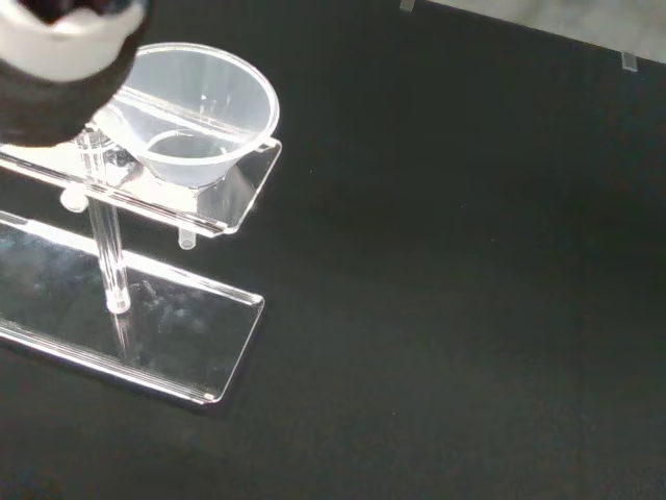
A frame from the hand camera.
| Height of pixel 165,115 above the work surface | 18.3 centimeters |
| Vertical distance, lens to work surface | 41.7 centimeters |
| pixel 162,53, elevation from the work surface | 21.2 centimeters |
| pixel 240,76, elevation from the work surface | 21.1 centimeters |
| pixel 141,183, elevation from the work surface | 17.5 centimeters |
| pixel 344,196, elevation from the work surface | 0.0 centimeters |
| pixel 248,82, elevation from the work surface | 21.2 centimeters |
